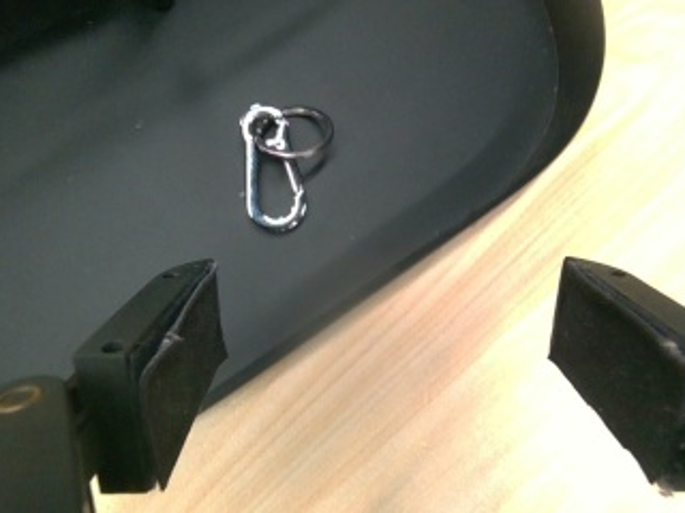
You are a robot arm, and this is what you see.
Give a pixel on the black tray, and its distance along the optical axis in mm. (20, 214), 172 mm
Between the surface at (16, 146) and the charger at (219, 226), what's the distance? No charger in view, so I can't say.
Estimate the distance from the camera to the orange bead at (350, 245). This photo doesn't show any orange bead.
